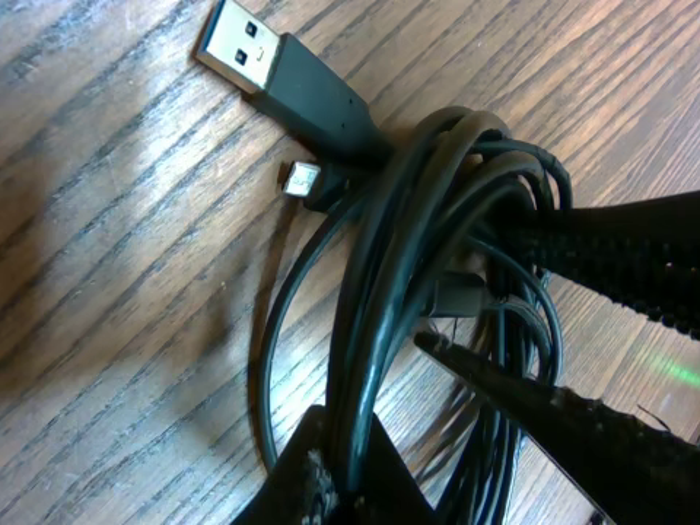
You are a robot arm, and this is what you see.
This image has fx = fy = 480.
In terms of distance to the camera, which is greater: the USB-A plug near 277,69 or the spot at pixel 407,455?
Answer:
The spot at pixel 407,455
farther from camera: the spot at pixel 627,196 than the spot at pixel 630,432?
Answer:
Yes
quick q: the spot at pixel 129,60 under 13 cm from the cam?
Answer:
Yes
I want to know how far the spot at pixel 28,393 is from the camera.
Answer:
8.6 cm
